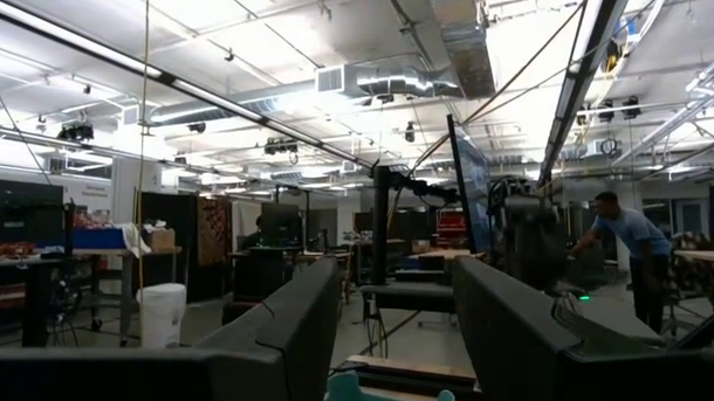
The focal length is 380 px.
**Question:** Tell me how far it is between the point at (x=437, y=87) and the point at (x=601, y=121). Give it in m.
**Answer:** 2.6 m.

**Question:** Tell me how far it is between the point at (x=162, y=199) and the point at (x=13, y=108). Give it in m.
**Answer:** 2.1 m.

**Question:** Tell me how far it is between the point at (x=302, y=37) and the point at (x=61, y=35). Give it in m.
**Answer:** 2.0 m.

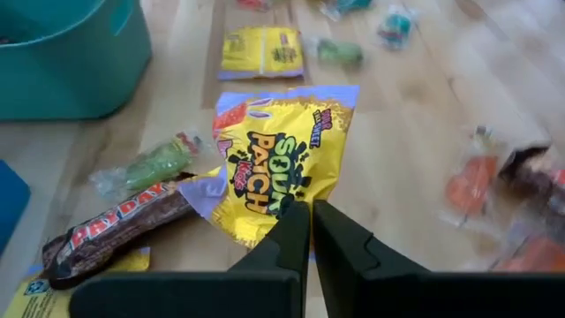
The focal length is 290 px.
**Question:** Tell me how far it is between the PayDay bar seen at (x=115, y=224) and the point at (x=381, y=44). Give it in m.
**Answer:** 0.3 m.

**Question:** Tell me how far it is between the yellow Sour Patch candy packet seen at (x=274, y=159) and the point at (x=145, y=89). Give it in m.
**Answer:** 0.2 m.

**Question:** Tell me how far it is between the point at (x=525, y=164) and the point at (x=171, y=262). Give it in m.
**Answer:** 0.2 m.

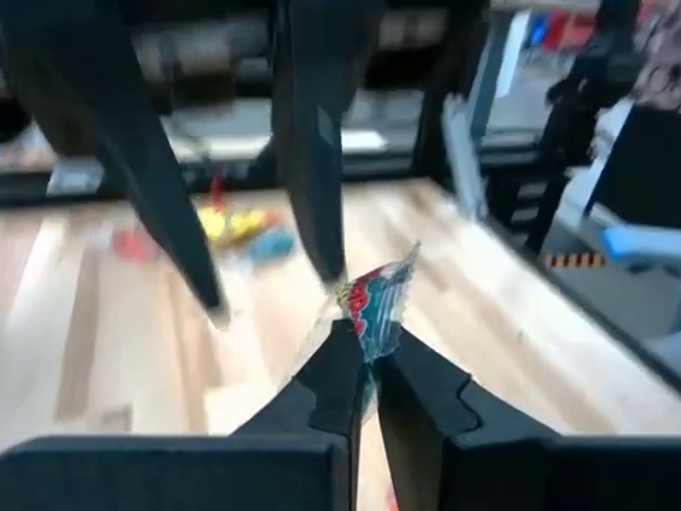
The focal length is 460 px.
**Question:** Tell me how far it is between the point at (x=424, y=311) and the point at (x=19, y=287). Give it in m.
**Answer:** 0.3 m.

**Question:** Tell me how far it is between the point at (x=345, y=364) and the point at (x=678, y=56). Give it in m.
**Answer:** 2.5 m.

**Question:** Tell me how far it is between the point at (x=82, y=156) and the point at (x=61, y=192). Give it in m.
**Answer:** 0.4 m.

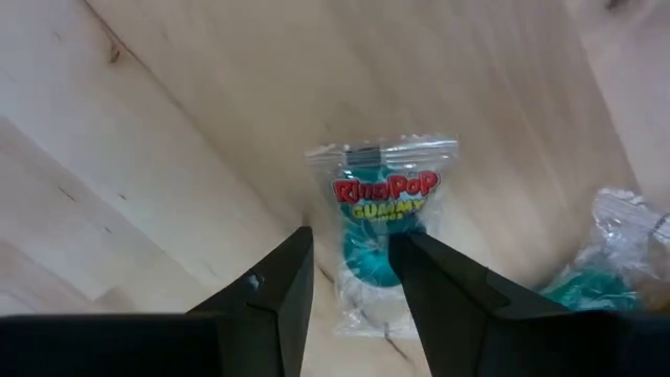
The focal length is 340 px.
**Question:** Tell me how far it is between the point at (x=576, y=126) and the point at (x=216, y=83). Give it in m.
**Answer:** 0.1 m.

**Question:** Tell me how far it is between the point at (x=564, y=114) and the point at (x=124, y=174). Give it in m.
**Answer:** 0.1 m.

